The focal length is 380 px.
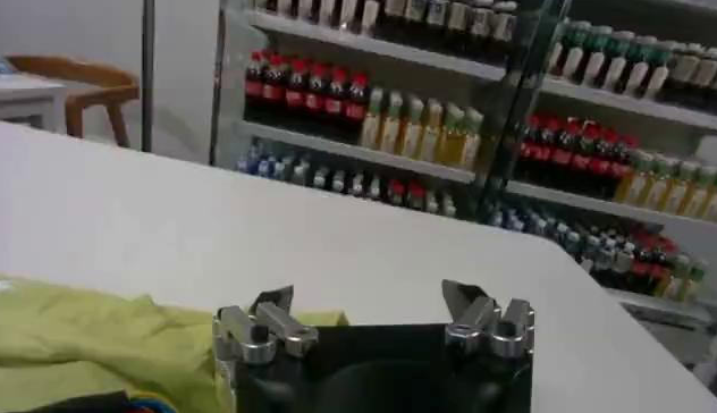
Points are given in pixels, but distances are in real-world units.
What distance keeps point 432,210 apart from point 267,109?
717mm

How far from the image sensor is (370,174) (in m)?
1.591

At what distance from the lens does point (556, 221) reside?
147.3 centimetres

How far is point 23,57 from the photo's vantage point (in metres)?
1.596

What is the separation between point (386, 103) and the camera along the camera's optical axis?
1.348 metres

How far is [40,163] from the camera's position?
528 millimetres

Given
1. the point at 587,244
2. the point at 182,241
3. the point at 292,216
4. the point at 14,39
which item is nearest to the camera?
the point at 182,241

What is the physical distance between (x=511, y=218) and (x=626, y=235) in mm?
528

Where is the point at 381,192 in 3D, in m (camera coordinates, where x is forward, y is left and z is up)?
(1.486, -0.092, 0.055)

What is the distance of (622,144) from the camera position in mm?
1338

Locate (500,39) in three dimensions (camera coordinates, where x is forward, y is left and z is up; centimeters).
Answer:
(124.6, -47.3, 55.4)

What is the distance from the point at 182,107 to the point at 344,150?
1083 millimetres

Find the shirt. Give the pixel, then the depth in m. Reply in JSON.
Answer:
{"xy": [108, 337], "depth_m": 0.270}

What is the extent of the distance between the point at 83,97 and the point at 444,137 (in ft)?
4.085

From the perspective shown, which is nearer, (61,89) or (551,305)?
(551,305)

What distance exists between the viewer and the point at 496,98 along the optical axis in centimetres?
130.4

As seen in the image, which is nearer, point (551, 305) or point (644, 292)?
point (551, 305)

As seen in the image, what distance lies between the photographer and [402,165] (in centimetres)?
135.8
